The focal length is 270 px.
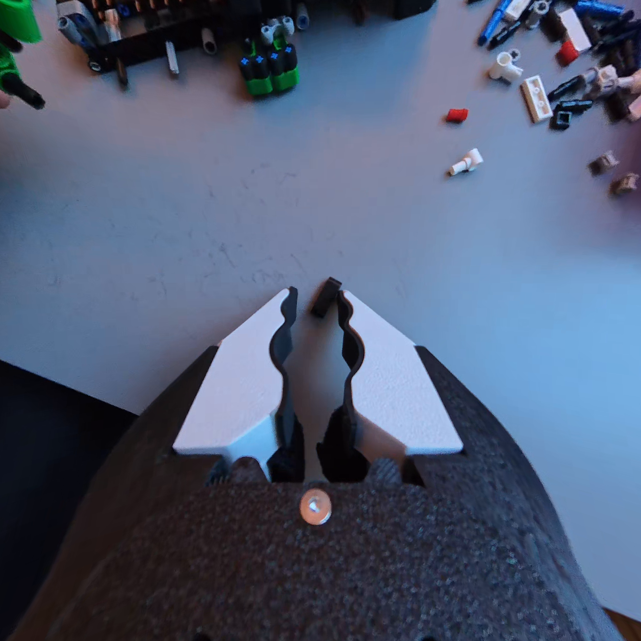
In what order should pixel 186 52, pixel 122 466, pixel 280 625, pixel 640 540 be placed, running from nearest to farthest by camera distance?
pixel 280 625 < pixel 122 466 < pixel 640 540 < pixel 186 52

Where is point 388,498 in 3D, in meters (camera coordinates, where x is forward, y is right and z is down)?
(0.051, 0.013, 0.033)

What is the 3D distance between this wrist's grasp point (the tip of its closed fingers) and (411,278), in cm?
5.3

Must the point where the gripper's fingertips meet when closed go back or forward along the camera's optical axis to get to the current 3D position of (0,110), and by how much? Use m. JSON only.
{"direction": "forward", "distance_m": 0.021}

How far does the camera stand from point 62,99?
0.559ft

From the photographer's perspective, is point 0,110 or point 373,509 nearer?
point 373,509

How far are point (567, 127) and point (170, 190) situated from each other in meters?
0.228

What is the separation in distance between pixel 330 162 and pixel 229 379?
0.456 feet

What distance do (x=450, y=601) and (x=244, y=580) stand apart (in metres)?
0.031

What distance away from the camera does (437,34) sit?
15.6 centimetres

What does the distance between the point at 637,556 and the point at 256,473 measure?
8.48 inches

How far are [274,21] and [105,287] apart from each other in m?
0.178

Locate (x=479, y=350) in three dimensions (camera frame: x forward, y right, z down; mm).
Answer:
(149, 88, 17)

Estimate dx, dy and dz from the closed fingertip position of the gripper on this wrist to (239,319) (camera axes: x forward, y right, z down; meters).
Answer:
(0.007, -0.047, 0.015)

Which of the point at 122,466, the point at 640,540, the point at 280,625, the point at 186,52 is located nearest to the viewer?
the point at 280,625

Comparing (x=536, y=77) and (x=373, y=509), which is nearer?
(x=373, y=509)

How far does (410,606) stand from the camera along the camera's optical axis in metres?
0.039

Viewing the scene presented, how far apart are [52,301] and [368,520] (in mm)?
217

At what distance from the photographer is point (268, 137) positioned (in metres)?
0.161

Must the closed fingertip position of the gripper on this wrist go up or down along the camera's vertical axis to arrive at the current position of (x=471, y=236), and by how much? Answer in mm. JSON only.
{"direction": "up", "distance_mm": 32}

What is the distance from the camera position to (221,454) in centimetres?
6.2

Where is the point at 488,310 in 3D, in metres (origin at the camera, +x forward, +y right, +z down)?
(0.149, 0.093, -0.005)

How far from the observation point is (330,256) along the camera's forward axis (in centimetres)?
15.7

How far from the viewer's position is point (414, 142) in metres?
0.155

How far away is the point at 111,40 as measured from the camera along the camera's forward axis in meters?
0.160

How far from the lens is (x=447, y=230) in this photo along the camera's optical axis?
0.152 metres
